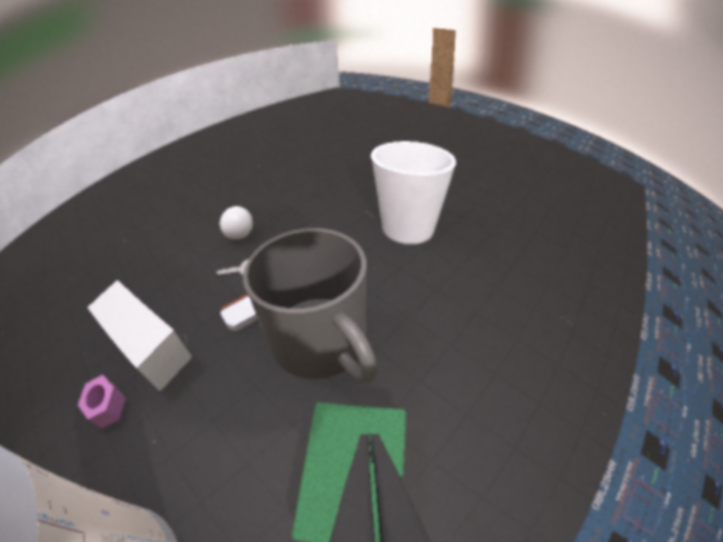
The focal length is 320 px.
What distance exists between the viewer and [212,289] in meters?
0.319

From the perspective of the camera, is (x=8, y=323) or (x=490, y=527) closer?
(x=490, y=527)

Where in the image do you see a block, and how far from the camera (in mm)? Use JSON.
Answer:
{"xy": [141, 335], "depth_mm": 225}

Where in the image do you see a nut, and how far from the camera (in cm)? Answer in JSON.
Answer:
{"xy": [93, 399], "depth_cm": 20.5}

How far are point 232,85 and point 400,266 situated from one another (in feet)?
2.710

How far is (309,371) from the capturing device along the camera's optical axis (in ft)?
0.770

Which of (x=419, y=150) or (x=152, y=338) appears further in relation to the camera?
(x=419, y=150)

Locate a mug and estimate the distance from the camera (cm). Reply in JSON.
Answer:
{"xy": [305, 283], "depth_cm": 28.4}

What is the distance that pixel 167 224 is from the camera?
421 millimetres

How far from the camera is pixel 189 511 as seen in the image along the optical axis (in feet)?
0.519

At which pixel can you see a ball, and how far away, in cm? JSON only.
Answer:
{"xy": [237, 223], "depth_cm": 35.5}

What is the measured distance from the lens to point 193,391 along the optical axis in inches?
9.11

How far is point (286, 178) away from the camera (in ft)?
1.638

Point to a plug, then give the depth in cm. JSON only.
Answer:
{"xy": [238, 314], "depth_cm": 27.9}

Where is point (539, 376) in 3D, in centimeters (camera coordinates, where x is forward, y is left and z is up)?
(23.8, -15.3, -8.7)

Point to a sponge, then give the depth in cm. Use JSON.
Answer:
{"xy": [336, 460], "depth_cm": 17.1}

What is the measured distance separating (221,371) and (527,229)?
0.396m

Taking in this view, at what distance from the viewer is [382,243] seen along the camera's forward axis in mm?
368

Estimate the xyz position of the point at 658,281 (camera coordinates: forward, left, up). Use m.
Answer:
(1.197, -1.563, -0.014)

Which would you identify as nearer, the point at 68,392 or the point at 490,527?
the point at 490,527

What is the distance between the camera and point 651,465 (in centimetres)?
59.5

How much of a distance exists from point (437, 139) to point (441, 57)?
6.661 feet

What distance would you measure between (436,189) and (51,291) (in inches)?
21.51
